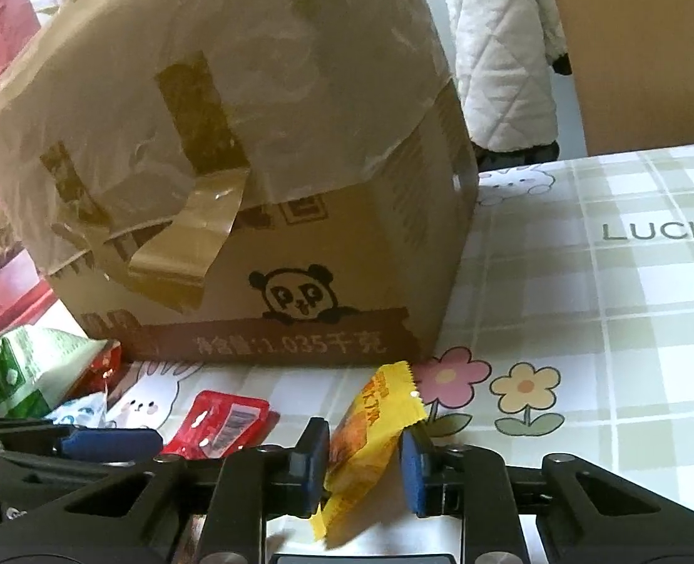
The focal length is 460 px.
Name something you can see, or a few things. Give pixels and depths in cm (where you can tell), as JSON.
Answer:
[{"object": "box", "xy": [290, 193], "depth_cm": 20.1}, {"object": "yellow snack packet", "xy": [378, 413]}]

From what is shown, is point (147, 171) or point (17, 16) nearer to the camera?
point (147, 171)

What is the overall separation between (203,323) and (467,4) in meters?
0.684

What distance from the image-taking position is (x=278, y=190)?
7.97 inches

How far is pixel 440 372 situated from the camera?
0.771 feet

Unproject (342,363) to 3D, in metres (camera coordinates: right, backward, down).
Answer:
(-0.003, -0.264, 0.046)

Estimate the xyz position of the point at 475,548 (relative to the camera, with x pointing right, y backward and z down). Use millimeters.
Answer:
(18, -58, 38)

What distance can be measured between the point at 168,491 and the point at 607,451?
164mm

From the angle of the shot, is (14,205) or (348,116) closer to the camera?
(348,116)

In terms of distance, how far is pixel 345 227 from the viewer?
0.675ft

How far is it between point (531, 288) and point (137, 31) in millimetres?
246

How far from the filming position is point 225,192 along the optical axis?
0.199 meters

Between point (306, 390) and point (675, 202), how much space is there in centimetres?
28.2

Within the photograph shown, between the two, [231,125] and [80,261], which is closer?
[231,125]

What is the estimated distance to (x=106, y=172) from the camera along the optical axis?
0.226 meters

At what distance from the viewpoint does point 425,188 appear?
255 mm

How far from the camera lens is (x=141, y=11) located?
0.529 feet

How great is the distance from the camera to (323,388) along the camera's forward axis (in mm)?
254
